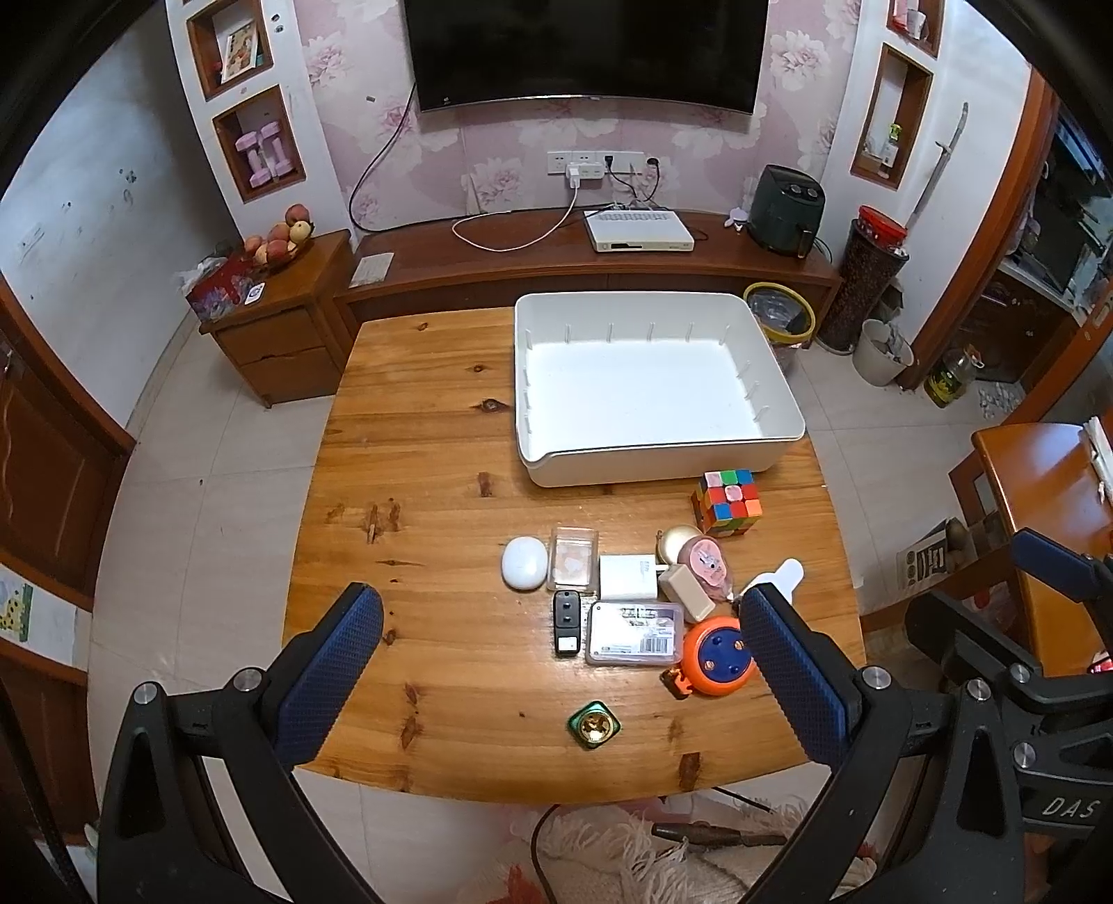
In camera coordinates, the black adapter at x=567, y=622 has a depth of 38.1 cm.
The distance separating the colour cube at x=727, y=503 and the white bin at x=654, y=462 is roughly 8.8 cm.
The true width of the white oval case at x=524, y=563 is 4.8 cm.
The straight-line distance between the wooden table at x=418, y=487 and the black adapter at x=567, y=622 is 23.9 cm.
The camera depth at the orange reel at x=718, y=657 is 33.4 cm.
